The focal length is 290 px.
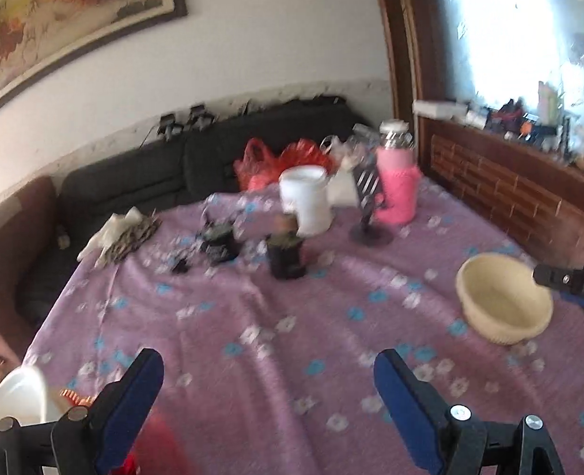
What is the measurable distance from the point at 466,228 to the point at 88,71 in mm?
1959

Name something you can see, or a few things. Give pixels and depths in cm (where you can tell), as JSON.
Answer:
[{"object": "white plate", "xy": [13, 411]}, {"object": "tablecloth", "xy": [271, 330], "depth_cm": 34.7}]

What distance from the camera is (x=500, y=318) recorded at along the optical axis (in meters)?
0.306

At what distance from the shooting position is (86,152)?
143.8 cm

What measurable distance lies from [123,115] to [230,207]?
1320 millimetres

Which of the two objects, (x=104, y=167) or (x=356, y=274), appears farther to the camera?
(x=104, y=167)

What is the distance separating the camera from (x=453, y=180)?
119.2 cm

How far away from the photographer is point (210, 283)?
17.53 inches

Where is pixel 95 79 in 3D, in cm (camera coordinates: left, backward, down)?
(112.8, -125.5, -99.4)

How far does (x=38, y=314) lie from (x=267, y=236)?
1318mm

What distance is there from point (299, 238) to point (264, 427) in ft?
0.860

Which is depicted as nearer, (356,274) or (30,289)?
(356,274)

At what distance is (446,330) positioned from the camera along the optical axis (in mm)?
308

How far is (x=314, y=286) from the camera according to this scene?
40.8cm

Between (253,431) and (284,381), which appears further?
(284,381)

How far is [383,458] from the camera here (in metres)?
0.195

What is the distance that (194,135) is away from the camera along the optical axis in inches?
56.46

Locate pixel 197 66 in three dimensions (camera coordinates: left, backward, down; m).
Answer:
(0.518, -1.417, -1.009)
